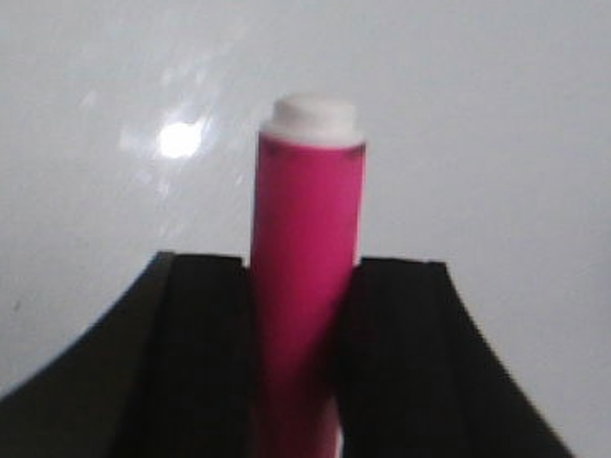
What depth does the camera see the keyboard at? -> I can't spot any keyboard.
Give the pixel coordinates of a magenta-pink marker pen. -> (303, 254)
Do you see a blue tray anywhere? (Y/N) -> N.
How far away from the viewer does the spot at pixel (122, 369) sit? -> It's roughly 8.8 cm from the lens.
